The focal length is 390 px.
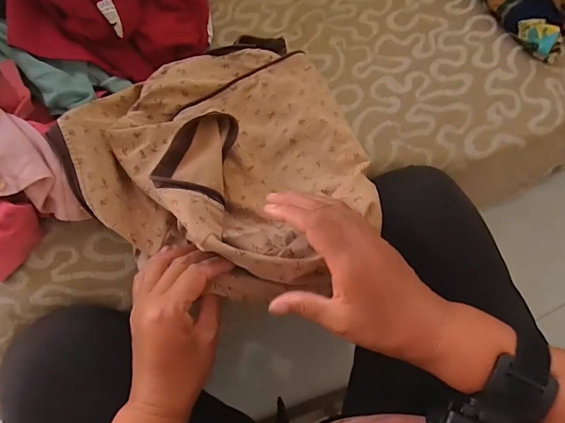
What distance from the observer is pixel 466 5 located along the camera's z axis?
564 millimetres

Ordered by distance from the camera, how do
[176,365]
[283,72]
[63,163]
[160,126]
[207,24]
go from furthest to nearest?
[207,24], [283,72], [160,126], [63,163], [176,365]

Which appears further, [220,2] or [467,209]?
[220,2]

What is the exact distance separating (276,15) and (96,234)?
37.2cm

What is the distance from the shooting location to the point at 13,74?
1.272ft

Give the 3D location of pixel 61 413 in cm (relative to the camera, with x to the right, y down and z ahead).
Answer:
(-21.5, 19.7, 36.8)

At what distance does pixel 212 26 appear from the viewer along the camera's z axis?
20.55 inches

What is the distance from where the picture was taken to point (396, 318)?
29.1 centimetres

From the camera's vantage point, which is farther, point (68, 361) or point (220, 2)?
point (220, 2)

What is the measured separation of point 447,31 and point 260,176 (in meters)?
0.333

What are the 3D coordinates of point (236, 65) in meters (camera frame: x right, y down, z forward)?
(-0.054, -0.171, 0.459)

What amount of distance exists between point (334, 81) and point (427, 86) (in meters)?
0.115

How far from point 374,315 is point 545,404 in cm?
11.6

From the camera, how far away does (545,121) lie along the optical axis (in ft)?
1.732

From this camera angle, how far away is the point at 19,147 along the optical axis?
362mm

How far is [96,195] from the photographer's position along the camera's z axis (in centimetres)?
37.2

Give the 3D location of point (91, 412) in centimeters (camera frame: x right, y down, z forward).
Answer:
(-19.4, 20.4, 38.7)

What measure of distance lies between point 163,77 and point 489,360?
39.9 cm

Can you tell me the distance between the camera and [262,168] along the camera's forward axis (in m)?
0.438

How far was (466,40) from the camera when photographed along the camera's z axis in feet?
1.783

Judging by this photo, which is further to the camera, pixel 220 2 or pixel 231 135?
pixel 220 2

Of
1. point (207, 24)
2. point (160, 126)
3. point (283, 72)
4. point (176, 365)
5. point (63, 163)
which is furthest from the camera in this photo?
point (207, 24)

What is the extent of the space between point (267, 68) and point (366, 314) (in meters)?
0.297
